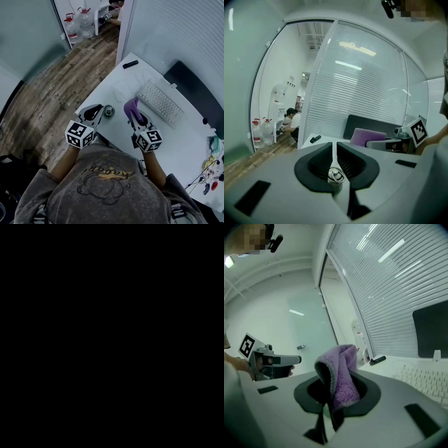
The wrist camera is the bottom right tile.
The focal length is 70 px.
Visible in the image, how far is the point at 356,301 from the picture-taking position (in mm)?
560

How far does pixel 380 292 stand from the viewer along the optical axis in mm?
349

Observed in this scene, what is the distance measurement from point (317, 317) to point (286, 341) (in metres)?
0.913

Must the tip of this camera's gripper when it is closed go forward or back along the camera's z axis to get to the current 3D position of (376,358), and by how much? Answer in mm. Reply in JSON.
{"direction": "forward", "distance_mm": 331}

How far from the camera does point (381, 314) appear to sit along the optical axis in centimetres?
41.1

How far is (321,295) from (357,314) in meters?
1.322

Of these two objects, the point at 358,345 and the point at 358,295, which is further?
the point at 358,345

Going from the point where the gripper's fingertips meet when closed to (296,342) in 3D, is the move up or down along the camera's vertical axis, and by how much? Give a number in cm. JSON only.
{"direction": "down", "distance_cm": 10.5}

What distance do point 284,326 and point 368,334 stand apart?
1702 mm

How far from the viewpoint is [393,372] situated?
237 mm

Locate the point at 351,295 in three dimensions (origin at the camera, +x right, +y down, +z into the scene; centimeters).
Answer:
(15.2, -39.4, 56.6)

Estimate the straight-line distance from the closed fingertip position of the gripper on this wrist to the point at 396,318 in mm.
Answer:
461

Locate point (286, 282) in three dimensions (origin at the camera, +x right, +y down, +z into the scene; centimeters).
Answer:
(-154.7, -165.7, 141.8)

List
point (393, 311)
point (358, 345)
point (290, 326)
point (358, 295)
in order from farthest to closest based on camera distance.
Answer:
point (358, 345)
point (290, 326)
point (358, 295)
point (393, 311)

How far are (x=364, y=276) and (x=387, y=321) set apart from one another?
1.333ft

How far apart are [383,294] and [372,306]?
0.402ft

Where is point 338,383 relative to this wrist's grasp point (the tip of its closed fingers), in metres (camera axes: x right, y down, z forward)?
(0.006, -0.004, -0.050)

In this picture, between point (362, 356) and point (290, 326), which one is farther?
point (362, 356)

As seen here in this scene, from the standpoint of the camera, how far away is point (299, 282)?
4.917ft

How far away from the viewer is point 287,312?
137.0 centimetres

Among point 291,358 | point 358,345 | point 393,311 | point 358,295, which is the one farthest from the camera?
point 358,345

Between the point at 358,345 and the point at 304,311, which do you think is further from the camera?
the point at 358,345

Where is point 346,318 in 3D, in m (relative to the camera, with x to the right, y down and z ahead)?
(0.314, -0.530, 1.974)

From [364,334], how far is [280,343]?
1.708 metres

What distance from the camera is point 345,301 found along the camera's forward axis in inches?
81.40

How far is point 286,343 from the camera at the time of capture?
132.9 cm

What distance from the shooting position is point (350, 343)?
1913 millimetres
